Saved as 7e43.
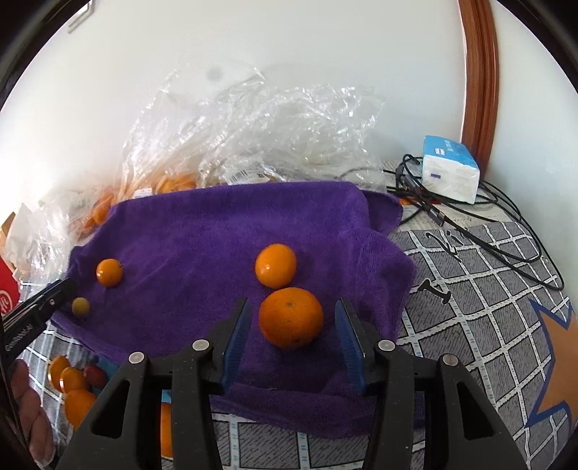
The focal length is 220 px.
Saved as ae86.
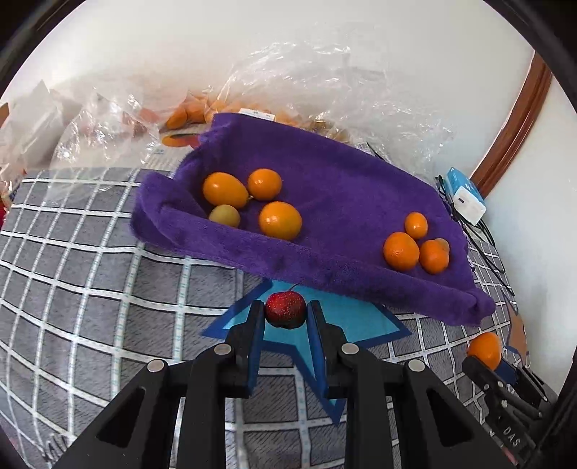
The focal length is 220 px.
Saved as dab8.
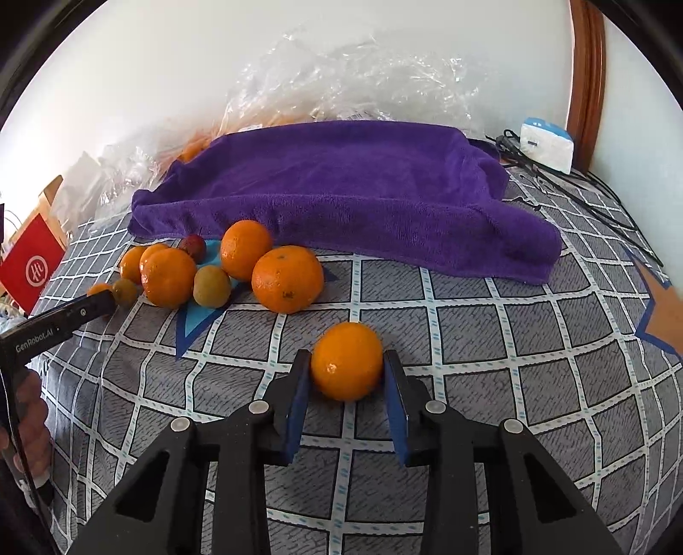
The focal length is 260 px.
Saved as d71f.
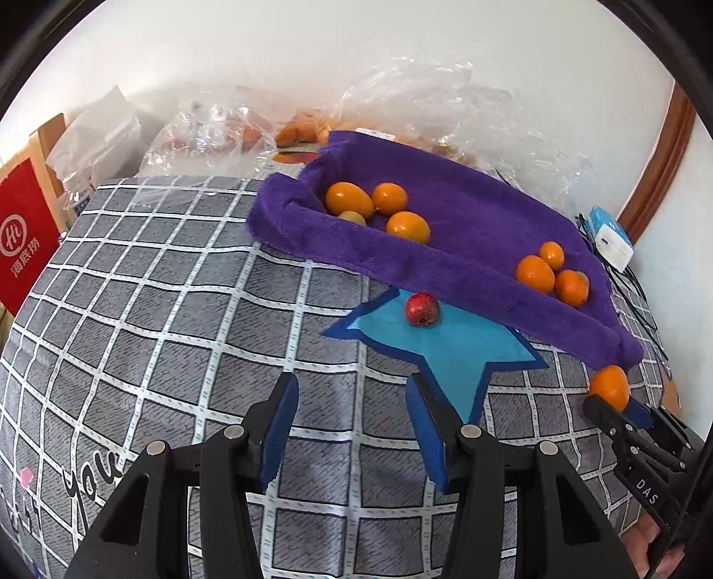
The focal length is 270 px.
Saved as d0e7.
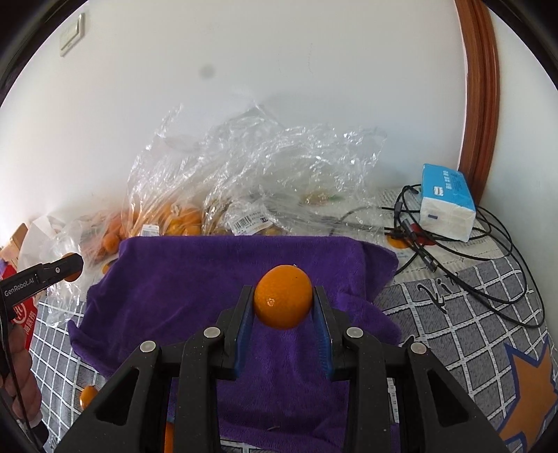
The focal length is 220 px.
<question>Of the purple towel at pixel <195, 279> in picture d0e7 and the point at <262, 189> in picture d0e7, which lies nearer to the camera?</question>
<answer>The purple towel at pixel <195, 279> in picture d0e7</answer>
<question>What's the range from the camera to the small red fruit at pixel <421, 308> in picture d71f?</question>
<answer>6.6 in</answer>
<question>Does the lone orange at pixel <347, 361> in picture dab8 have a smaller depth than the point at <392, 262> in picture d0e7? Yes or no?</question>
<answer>Yes</answer>
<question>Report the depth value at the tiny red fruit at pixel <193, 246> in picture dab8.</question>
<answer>7.0 in</answer>
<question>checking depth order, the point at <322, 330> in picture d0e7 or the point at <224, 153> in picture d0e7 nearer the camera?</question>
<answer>The point at <322, 330> in picture d0e7</answer>
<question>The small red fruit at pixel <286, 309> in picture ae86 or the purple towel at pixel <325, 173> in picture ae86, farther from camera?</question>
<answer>The purple towel</answer>
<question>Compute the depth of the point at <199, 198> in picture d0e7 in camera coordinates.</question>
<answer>13.1 in</answer>
